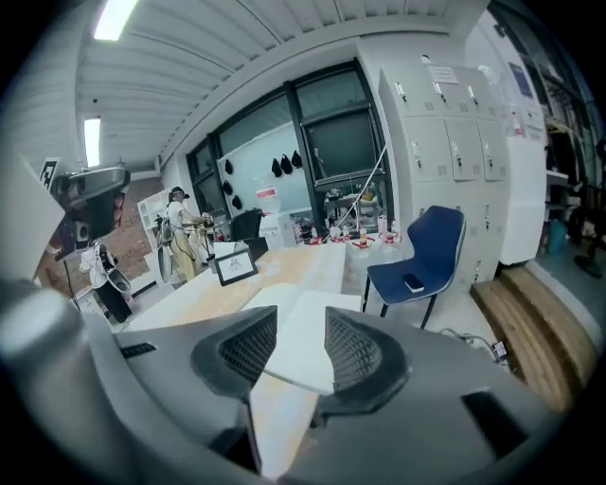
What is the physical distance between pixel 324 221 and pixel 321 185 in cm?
53.2

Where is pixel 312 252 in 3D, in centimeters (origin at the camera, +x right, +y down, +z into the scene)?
(5.8, 6.1, 63.5)

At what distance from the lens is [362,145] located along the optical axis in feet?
5.000

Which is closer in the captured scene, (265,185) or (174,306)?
(174,306)

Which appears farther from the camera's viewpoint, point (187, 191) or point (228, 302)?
point (187, 191)

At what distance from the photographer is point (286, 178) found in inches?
76.76

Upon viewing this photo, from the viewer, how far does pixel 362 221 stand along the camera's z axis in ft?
6.543

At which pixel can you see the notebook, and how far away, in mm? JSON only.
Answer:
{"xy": [305, 334], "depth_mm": 246}

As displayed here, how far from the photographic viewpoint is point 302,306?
326mm

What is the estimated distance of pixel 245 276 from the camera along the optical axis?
538 mm

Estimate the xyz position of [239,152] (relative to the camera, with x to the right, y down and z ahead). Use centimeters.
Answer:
(-101.6, -145.0, 208.0)

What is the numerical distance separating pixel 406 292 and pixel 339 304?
0.606 metres

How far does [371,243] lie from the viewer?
3.908ft

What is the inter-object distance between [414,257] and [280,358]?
111.9 cm

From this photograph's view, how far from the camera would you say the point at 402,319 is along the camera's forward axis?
869 mm

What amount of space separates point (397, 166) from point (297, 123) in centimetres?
128.0

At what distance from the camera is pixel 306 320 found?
0.281m

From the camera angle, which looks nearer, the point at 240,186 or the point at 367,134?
the point at 367,134
